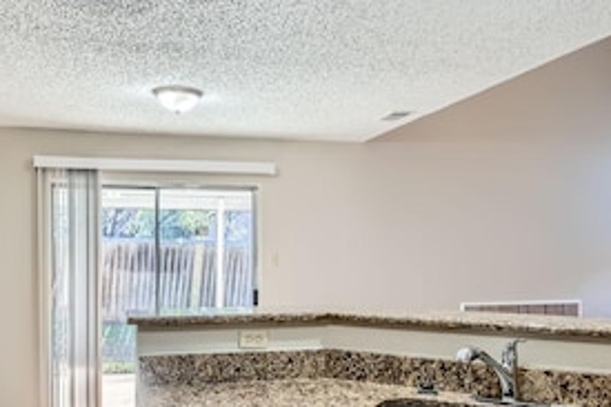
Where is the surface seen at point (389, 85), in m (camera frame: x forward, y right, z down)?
(3.87, 0.51, -0.72)

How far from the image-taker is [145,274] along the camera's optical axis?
5.23 metres

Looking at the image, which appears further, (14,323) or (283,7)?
(14,323)

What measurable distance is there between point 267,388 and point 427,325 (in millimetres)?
645

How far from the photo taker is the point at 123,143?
17.0ft

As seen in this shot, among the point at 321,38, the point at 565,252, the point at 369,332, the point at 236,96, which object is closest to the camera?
the point at 369,332

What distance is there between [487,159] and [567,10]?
3508 millimetres

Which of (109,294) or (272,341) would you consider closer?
(272,341)

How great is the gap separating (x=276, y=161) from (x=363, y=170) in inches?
33.6

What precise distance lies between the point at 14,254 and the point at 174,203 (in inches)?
54.6

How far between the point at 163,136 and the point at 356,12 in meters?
2.99

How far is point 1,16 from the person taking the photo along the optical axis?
2.62 m

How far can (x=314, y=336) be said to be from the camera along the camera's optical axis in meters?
2.45

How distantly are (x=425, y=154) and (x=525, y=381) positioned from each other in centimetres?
404

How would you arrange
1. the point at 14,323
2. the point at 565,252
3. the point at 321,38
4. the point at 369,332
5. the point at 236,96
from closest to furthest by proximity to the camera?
the point at 369,332 < the point at 321,38 < the point at 236,96 < the point at 14,323 < the point at 565,252

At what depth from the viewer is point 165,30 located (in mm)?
2841

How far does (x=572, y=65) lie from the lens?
6.43m

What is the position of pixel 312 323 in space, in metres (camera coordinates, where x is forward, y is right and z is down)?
(2.45, 0.02, 0.50)

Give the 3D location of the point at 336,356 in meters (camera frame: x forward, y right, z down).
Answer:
(2.42, 0.12, 0.63)

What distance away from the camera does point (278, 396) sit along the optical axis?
6.86 feet

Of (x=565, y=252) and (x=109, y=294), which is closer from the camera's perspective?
(x=109, y=294)

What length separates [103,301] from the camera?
506cm

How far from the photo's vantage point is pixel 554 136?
20.8 feet
